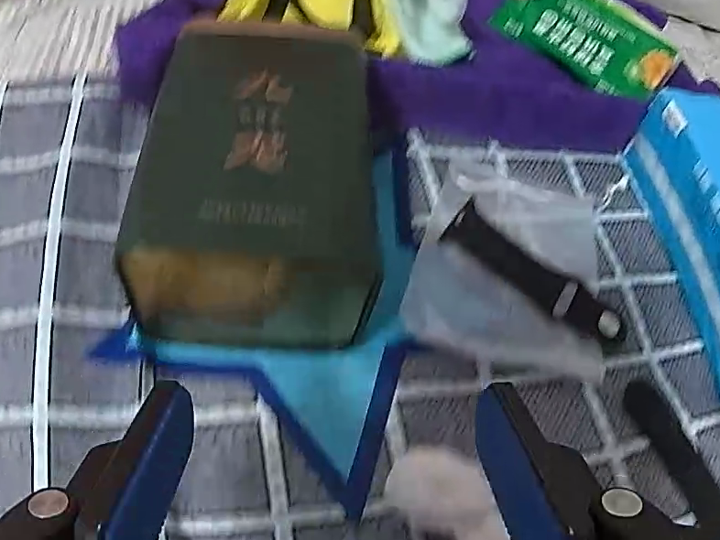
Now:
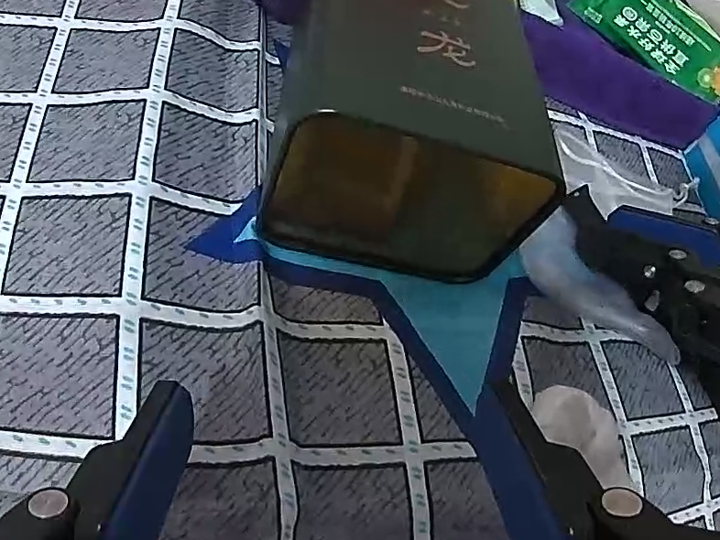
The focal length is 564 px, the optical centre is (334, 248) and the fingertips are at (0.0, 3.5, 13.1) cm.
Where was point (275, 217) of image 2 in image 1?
[149, 323]
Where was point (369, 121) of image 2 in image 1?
[172, 245]
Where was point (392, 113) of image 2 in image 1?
[190, 234]
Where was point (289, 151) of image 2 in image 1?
[127, 277]
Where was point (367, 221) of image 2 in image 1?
[238, 313]
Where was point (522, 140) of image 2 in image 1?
[322, 231]
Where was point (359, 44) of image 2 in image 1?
[170, 173]
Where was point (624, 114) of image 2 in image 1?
[537, 134]
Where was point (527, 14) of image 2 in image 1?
[398, 64]
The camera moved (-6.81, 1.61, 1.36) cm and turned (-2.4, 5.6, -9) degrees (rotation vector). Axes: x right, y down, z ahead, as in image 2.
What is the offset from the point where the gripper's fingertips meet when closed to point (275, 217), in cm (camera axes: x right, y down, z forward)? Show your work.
In image 1: (149, 323)
Lens distortion: small
Without the rotation = (149, 323) rotated by (2.4, -5.6, 9) degrees = (79, 266)
Shift in x = 79 - 275 = -196 px
Pixels from centre = 79 - 334 = -255 px
Depth = (focal length * move right - pixels from centre * move ahead) / shift = (564 * (-6.81) - (-255) * 1.36) / (-196) = (-3840.84 - (-346.8)) / (-196) = -3494.04 / (-196) = 17.8 cm
Right of the camera = (x - centre x) * depth / focal length = (275 - 334) * 17.8 / 564 = -1.9 cm
Down from the camera = (y - centre y) * depth / focal length = (217 - 248) * 17.8 / 564 = -1.0 cm
From the fingertips = (right, down, depth) - fingertips = (-1.9, -1.0, 17.8) - (0.0, 3.5, 13.1) = (-1.9, -4.5, 4.7) cm
Between the fingers? no
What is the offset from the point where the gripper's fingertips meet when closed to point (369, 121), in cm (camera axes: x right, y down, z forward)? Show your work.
In image 1: (172, 245)
Lens distortion: small
Without the rotation = (172, 245) rotated by (2.4, -5.6, 9) degrees = (115, 190)
Shift in x = 115 - 369 = -254 px
Pixels from centre = 115 - 334 = -219 px
Depth = (focal length * move right - pixels from centre * move ahead) / shift = (564 * (-6.81) - (-219) * 1.36) / (-254) = (-3840.84 - (-297.84)) / (-254) = -3543 / (-254) = 13.9 cm
Right of the camera = (x - centre x) * depth / focal length = (369 - 334) * 13.9 / 564 = 0.9 cm
Down from the camera = (y - centre y) * depth / focal length = (121 - 248) * 13.9 / 564 = -3.1 cm
From the fingertips = (right, down, depth) - fingertips = (0.9, -3.1, 13.9) - (0.0, 3.5, 13.1) = (0.9, -6.6, 0.8) cm
Between the fingers? no
